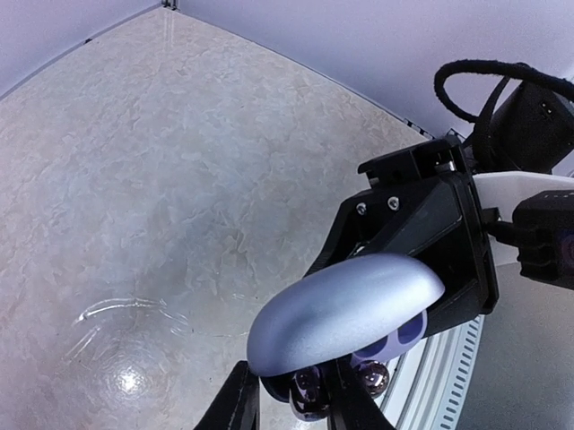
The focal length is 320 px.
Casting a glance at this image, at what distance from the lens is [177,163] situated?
383mm

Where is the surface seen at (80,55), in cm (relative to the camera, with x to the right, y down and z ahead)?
(-38.6, -29.9, 44.8)

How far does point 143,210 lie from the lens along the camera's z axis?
33.9 cm

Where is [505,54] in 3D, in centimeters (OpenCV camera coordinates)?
(38.9, -28.9, 42.2)

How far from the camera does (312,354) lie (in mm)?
72

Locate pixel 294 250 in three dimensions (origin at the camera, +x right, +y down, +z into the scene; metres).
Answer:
(0.008, 0.040, 0.363)

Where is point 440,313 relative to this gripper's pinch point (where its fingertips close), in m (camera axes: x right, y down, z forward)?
(0.063, -0.009, 0.025)

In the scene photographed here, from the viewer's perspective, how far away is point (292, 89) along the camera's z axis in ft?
1.69

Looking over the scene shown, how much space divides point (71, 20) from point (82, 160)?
0.35 metres

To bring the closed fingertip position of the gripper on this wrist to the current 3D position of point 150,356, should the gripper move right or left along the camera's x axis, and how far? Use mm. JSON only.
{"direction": "left", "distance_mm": 134}

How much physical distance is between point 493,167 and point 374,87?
1.637 feet

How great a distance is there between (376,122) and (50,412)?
61.7cm

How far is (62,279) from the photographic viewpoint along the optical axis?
274 mm

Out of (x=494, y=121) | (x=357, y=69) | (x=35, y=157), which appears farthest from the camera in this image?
(x=357, y=69)

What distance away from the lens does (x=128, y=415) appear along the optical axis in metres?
0.23

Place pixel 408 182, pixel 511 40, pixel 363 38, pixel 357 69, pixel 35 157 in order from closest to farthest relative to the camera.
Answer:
1. pixel 408 182
2. pixel 35 157
3. pixel 511 40
4. pixel 363 38
5. pixel 357 69

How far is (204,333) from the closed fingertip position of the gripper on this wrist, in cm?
22.4

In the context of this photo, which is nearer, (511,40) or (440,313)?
(440,313)

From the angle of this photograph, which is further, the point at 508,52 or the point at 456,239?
the point at 508,52

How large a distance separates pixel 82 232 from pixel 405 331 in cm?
34.2

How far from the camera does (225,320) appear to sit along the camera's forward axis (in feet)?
1.00

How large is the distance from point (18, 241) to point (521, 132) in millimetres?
482

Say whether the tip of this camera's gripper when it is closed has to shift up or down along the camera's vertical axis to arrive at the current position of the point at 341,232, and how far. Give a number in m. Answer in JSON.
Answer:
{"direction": "up", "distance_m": 0.043}

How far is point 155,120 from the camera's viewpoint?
0.41 metres

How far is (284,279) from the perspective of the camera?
0.34 meters

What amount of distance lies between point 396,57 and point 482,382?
1.882ft
